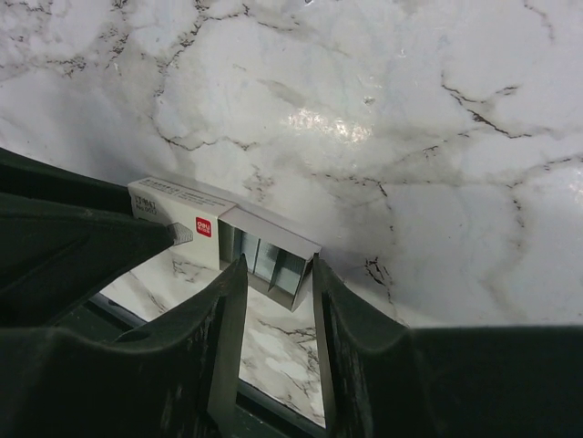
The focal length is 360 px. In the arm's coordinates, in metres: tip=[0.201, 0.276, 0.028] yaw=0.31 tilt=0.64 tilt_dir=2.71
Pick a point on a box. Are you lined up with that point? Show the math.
Box: pixel (211, 230)
Spot straight below the gripper: (288, 259)
Offset right in the picture ~ -0.034 m
Offset up in the picture ~ 0.010 m
Picture right, in the arm's axes = (cos(yaw), sin(yaw)) = (cos(0.31), sin(0.31)) = (0.952, 0.305)
Picture up, in the arm's axes = (-sin(yaw), cos(yaw)) = (-0.305, 0.952)
Move = offset right * picture right + offset up * picture up = -0.034 * (0.952, 0.305) + 0.010 * (-0.305, 0.952) = (-0.035, -0.001) m
Goal = tip + move = (0.201, 0.276) + (-0.035, -0.001) = (0.166, 0.275) m
Distance to move = sqrt((-0.035)**2 + (-0.001)**2) = 0.035 m
Lined up (within 0.02 m)? 0.035 >= 0.02, so no
